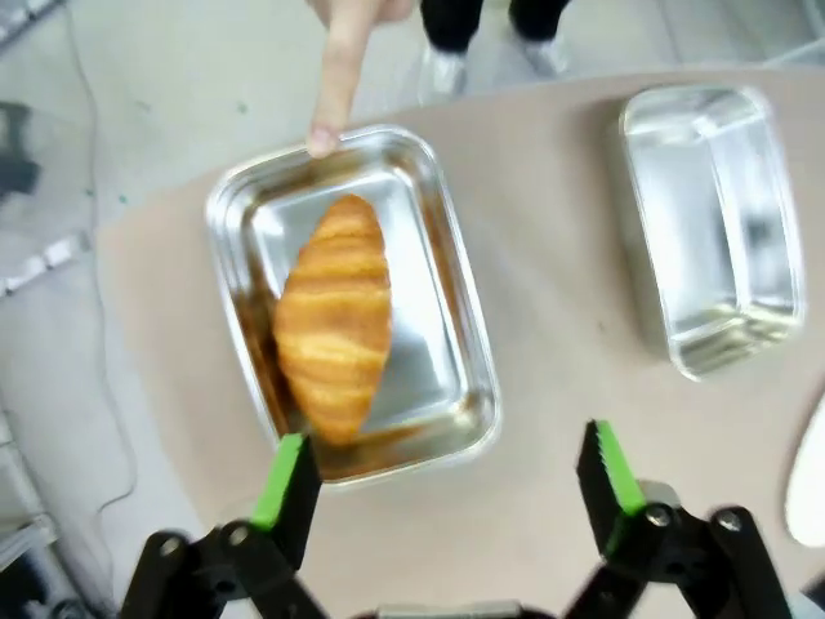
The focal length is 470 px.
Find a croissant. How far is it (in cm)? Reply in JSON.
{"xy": [333, 314], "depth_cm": 24.6}
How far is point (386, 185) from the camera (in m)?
0.280
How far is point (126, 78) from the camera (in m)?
1.090
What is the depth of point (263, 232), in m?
0.280
